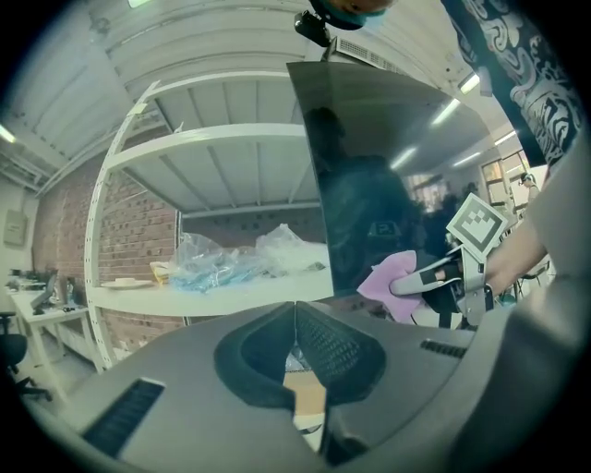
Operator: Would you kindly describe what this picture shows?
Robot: A wide-angle view from a gripper shows an indoor space with white metal shelves, a large dark glossy panel, and a person's arm beside a second gripper holding a pink cloth.
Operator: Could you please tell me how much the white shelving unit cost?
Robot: I'm sorry, but the photo can't show what the shelving unit cost.
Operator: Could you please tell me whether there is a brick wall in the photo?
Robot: Yes, there is.
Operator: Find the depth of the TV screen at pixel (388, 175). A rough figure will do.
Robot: 10 inches
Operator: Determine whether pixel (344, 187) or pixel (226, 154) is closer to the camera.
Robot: pixel (344, 187)
